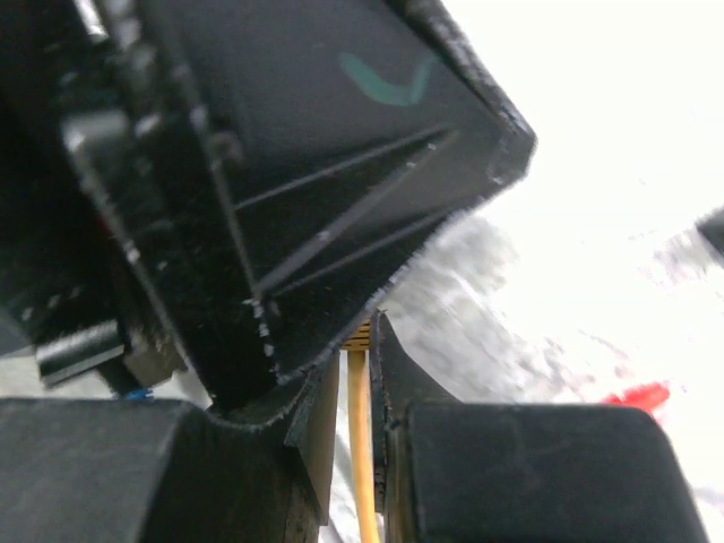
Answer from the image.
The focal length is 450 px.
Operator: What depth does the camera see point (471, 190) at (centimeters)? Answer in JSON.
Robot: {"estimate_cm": 9.3}
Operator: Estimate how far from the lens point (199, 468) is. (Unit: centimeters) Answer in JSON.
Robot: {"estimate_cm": 3.8}
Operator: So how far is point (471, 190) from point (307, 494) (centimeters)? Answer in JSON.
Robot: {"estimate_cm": 6.6}
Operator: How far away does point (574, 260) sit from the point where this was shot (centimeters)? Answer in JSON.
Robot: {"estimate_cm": 16.1}
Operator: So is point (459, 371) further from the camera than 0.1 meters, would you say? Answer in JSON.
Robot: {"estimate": true}
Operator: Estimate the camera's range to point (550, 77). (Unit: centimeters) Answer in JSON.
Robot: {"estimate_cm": 16.1}
